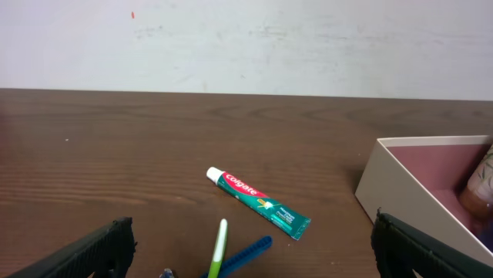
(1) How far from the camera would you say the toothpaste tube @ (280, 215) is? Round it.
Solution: 29 centimetres
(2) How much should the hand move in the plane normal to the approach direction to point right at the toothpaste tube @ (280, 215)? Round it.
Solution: 4 centimetres to the right, 13 centimetres down
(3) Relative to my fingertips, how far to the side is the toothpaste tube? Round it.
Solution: 4 centimetres to the right
